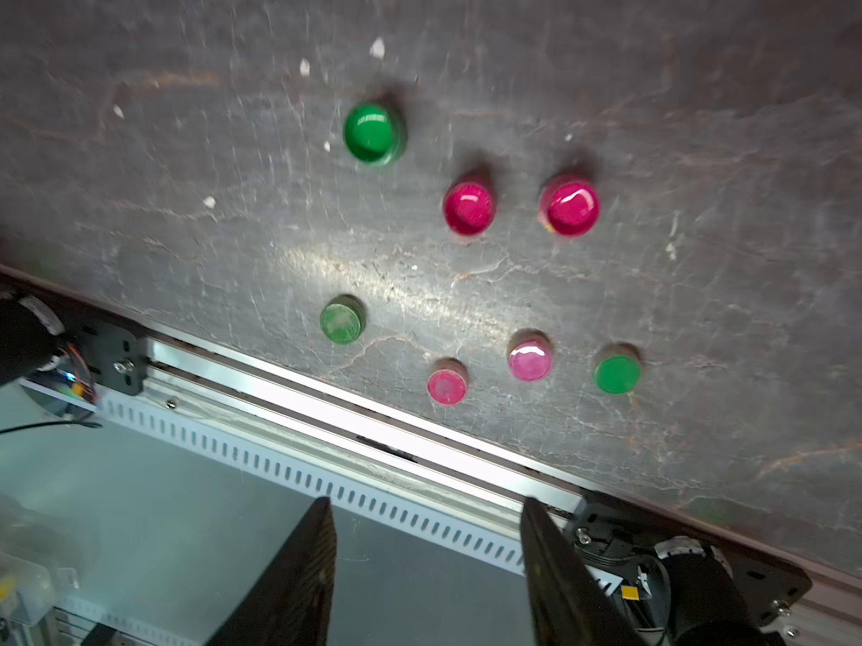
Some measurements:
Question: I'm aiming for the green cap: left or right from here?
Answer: The lateral correction needed for the green cap is to the left.

